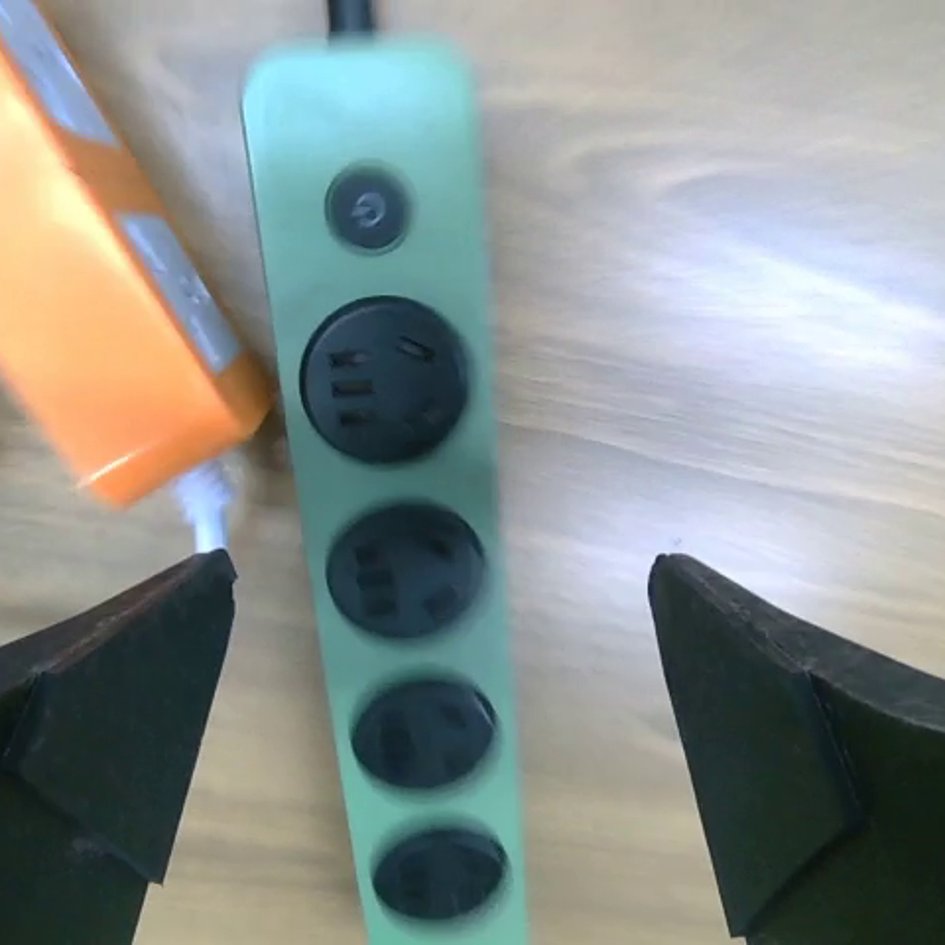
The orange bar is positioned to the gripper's left.
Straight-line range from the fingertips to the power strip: 0.038 m.
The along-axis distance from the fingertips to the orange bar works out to 0.043 m.
